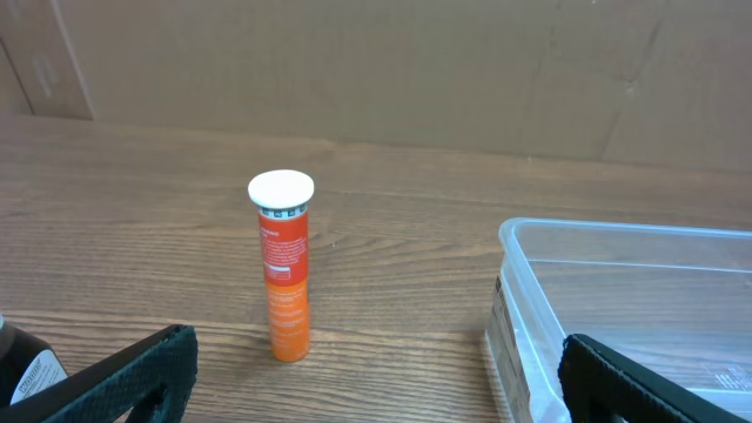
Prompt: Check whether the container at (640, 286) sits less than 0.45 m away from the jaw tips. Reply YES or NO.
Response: YES

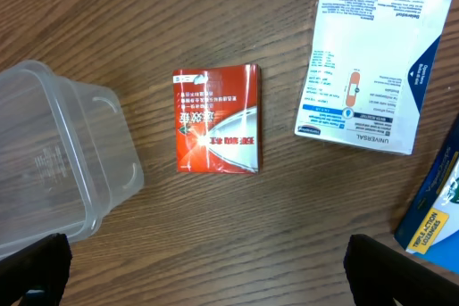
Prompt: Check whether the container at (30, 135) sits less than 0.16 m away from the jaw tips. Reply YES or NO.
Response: NO

